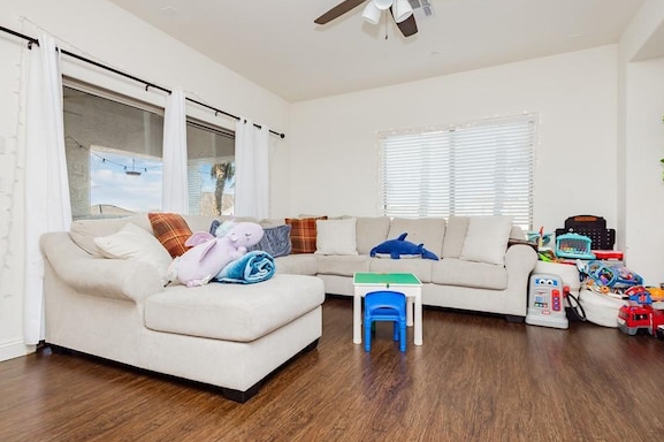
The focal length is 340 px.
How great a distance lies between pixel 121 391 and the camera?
1.73 meters

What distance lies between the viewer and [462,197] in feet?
14.2

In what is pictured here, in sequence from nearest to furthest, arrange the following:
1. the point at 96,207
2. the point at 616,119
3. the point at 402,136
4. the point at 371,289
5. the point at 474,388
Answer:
the point at 474,388 < the point at 371,289 < the point at 96,207 < the point at 616,119 < the point at 402,136

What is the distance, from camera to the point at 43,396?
1.69m

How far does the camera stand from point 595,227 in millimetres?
3472

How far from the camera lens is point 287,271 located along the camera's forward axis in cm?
331

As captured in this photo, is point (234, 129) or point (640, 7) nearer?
point (640, 7)

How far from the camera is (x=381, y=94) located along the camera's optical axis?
4.79 metres

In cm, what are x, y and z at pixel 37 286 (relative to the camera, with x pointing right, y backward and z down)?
(-198, -228, 44)

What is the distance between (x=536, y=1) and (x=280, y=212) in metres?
3.81

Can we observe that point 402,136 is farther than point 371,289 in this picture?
Yes

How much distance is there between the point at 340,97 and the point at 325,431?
4.56m

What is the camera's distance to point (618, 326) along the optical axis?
2.71 metres

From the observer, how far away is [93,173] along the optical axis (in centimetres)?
286

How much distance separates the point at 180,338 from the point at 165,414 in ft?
1.14

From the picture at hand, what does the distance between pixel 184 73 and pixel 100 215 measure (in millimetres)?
1696

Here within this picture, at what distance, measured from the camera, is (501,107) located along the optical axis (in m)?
4.08

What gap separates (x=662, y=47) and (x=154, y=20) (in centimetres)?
452

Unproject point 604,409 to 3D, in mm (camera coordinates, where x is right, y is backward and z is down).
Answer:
(1247, -1550, 861)

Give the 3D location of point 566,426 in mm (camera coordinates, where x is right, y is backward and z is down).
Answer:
(985, -1422, 862)

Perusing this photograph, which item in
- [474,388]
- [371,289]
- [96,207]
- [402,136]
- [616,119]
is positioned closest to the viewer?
[474,388]

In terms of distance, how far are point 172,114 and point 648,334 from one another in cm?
446

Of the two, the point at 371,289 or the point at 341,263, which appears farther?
the point at 341,263
